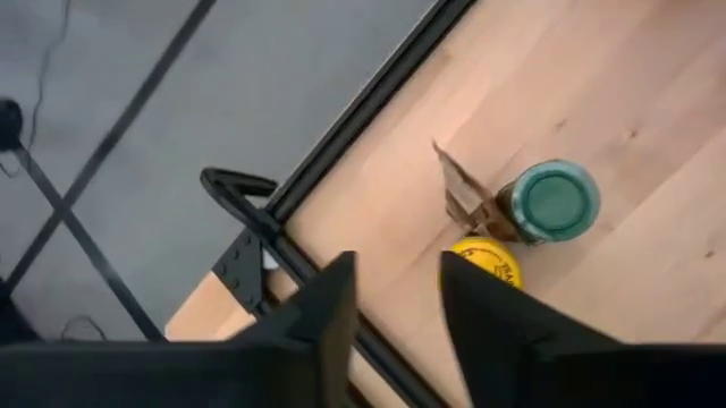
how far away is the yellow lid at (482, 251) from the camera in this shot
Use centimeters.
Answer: Depth: 20.5 centimeters.
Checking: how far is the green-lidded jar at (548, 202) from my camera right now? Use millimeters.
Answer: About 198 millimeters from the camera.
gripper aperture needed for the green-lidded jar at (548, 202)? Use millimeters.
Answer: My estimate is 46 millimeters.
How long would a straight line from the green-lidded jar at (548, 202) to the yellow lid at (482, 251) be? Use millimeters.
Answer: 44 millimeters or so.
